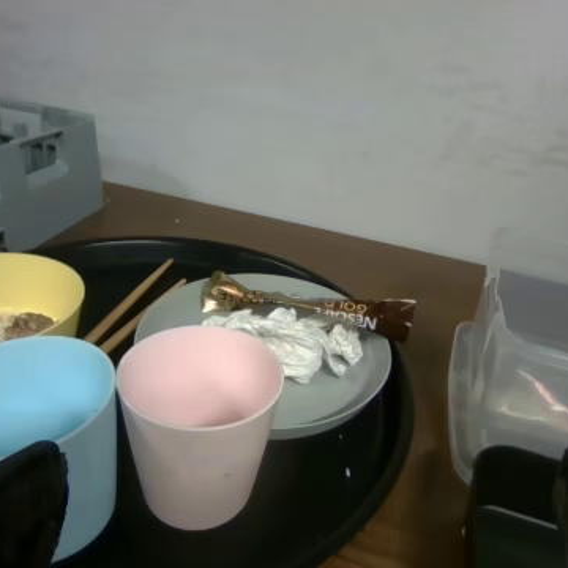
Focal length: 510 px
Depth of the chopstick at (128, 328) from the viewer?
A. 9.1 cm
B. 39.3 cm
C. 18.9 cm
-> B
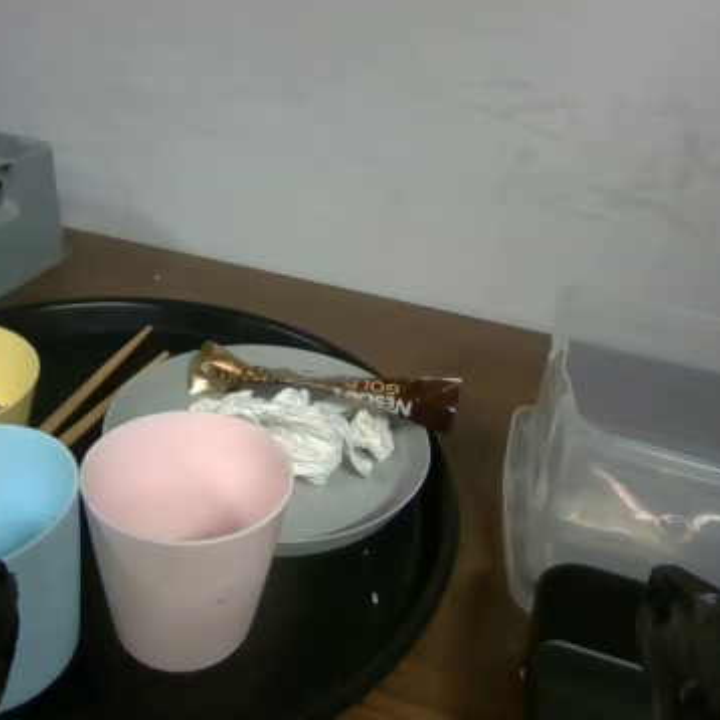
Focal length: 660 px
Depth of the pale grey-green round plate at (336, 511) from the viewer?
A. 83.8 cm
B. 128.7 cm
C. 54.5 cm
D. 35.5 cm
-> D
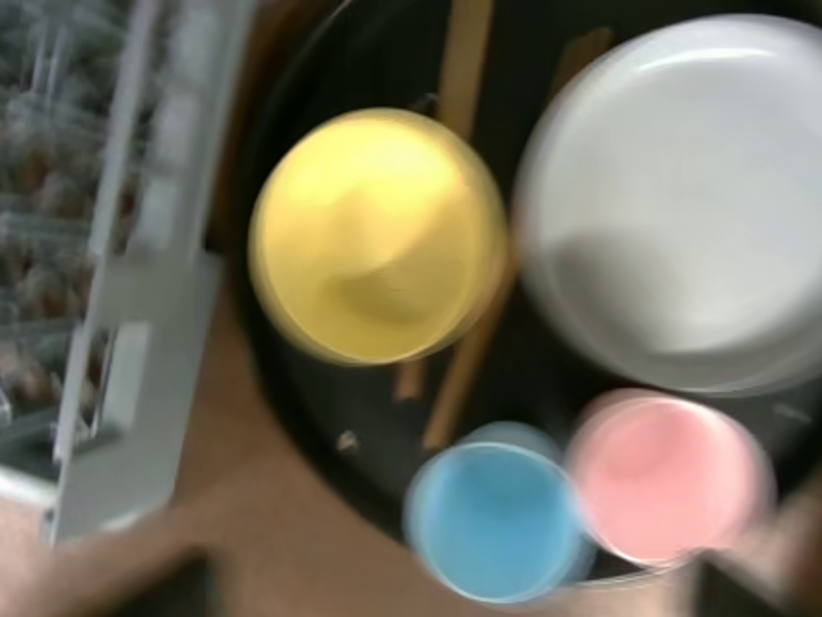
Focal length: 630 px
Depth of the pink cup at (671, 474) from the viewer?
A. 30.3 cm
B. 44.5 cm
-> A
